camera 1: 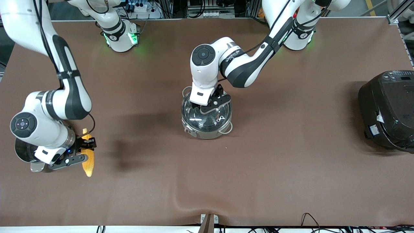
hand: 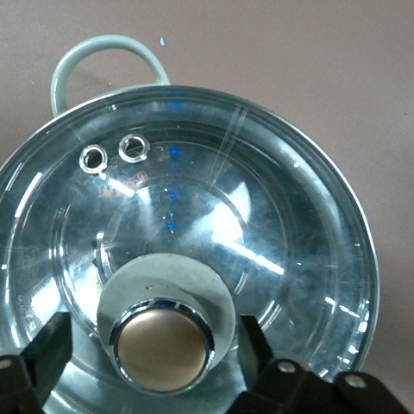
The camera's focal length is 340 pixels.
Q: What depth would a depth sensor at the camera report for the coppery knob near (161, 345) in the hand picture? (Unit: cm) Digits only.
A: 13
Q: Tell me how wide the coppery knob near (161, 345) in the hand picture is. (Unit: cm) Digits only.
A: 4
